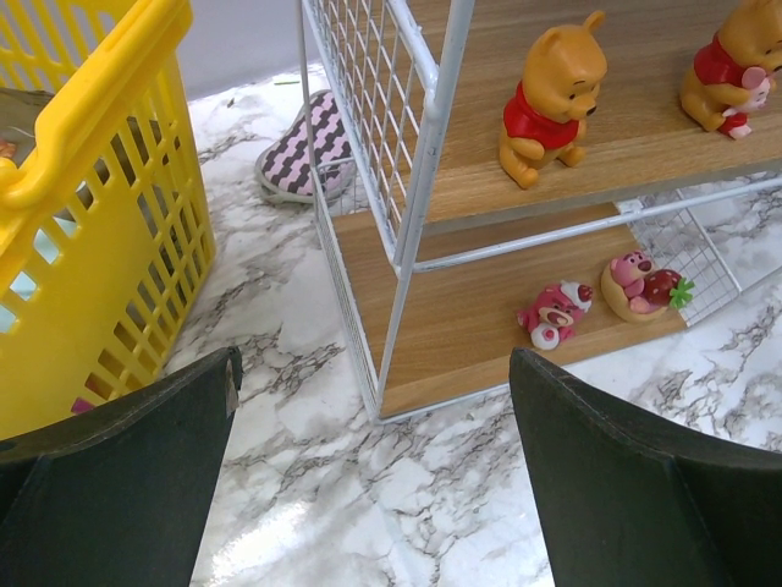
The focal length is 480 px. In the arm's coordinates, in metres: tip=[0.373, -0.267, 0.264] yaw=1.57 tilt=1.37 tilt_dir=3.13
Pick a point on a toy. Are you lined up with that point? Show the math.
Toy: pixel (566, 66)
Going straight down, the gripper lands at: (359, 477)
Error right in the picture ≈ 0.053 m
Error up in the picture ≈ 0.073 m
Picture right, in the arm's axes = (cos(yaw), sin(yaw)) = (cos(1.57), sin(1.57)) = (0.001, 1.000)
Picture up, in the arm's axes = (-sin(yaw), cos(yaw)) = (-1.000, 0.001)
Move = error right · picture right + error up · picture up = 0.053 · (0.001, 1.000) + 0.073 · (-1.000, 0.001) = (-0.073, 0.053) m
New position = tip + move = (0.373, -0.267) + (-0.073, 0.053) = (0.300, -0.214) m
Distance to move = √((-0.073)² + 0.053²) = 0.090 m
Lined up (within 0.02 m)? 0.090 ≥ 0.02, so no
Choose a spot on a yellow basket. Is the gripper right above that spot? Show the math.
Yellow basket: pixel (106, 241)
Going straight down, the gripper lands at: (359, 477)
Error right in the picture ≈ -0.138 m
Error up in the picture ≈ 0.090 m
Picture right, in the arm's axes = (cos(yaw), sin(yaw)) = (cos(1.57), sin(1.57)) = (0.001, 1.000)
Picture up, in the arm's axes = (-sin(yaw), cos(yaw)) = (-1.000, 0.001)
Move = error right · picture right + error up · picture up = -0.138 · (0.001, 1.000) + 0.090 · (-1.000, 0.001) = (-0.090, -0.138) m
New position = tip + move = (0.373, -0.267) + (-0.090, -0.138) = (0.283, -0.405) m
Distance to move = √((-0.090)² + (-0.138)²) = 0.165 m
Lined up (within 0.02 m)? 0.165 ≥ 0.02, so no
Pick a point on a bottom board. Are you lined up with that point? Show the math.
Bottom board: pixel (460, 333)
Going straight down, the gripper lands at: (359, 477)
Error right in the picture ≈ 0.081 m
Error up in the picture ≈ 0.116 m
Picture right, in the arm's axes = (cos(yaw), sin(yaw)) = (cos(1.57), sin(1.57)) = (0.001, 1.000)
Picture up, in the arm's axes = (-sin(yaw), cos(yaw)) = (-1.000, 0.001)
Move = error right · picture right + error up · picture up = 0.081 · (0.001, 1.000) + 0.116 · (-1.000, 0.001) = (-0.116, 0.081) m
New position = tip + move = (0.373, -0.267) + (-0.116, 0.081) = (0.257, -0.186) m
Distance to move = √((-0.116)² + 0.081²) = 0.141 m
Lined up (within 0.02 m)? 0.141 ≥ 0.02, so no
